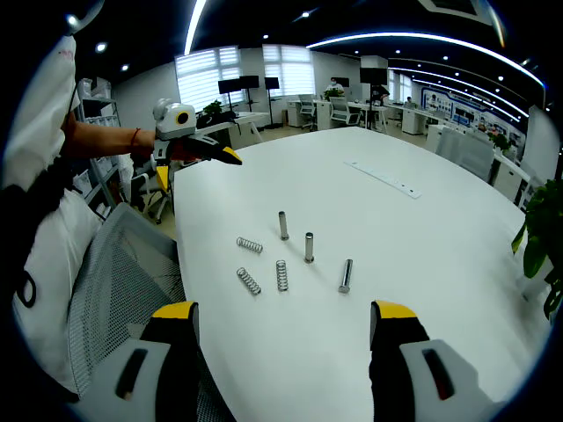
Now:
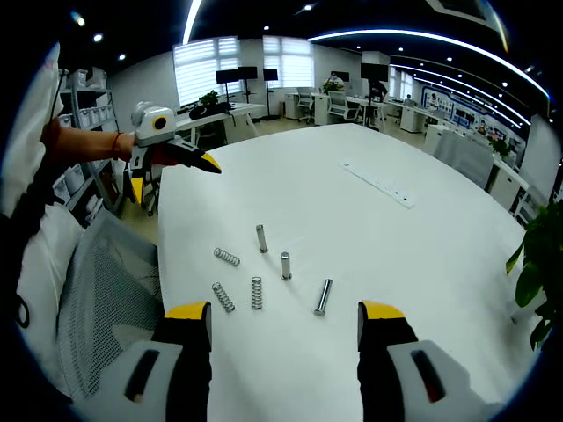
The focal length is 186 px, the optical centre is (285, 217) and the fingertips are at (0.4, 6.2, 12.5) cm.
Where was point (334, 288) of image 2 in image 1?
[354, 267]
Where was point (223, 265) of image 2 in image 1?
[246, 252]
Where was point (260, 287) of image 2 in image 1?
[285, 269]
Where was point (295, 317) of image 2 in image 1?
[320, 296]
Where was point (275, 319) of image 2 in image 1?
[301, 299]
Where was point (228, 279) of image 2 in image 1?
[252, 265]
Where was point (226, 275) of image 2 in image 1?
[250, 261]
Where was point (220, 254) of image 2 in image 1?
[242, 243]
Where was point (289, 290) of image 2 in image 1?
[313, 271]
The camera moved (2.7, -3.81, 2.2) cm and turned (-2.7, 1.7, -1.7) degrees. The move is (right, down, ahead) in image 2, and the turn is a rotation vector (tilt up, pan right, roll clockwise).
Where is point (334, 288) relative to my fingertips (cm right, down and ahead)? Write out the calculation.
Match in image 1: (354, 267)
Lens distortion: small
With the camera's turn undone = (354, 267) rotated by (2.7, -1.7, 1.7) degrees = (346, 259)
Disparity in y = 259 - 288 = -29 px
Pixels from centre = 259 - 217 = 42 px
Depth = (focal length · move down - pixels from centre · move ahead) / disparity = (186 · (-3.81) - 42 · 2.2) / (-29) = (-708.66 - 92.4) / (-29) = -801.06 / (-29) = 27.6 cm
Right of the camera ≈ 7.9 cm
Down from the camera ≈ 11.5 cm
Offset = (right, down, depth) - fingertips = (7.9, 11.5, 27.6) - (0.4, 6.2, 12.5) = (7.5, 5.3, 15.1) cm
Between the fingers? no
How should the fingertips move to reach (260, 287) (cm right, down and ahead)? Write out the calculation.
Match in image 1: (285, 269)
Lens distortion: too large to triangulate
Estimated depth ≈ 27.4 cm
Right of the camera ≈ -3.8 cm
Down from the camera ≈ 10.9 cm
Offset = (right, down, depth) - fingertips = (-3.8, 10.9, 27.4) - (0.4, 6.2, 12.5) = (-4.2, 4.7, 14.9) cm
Between the fingers? no
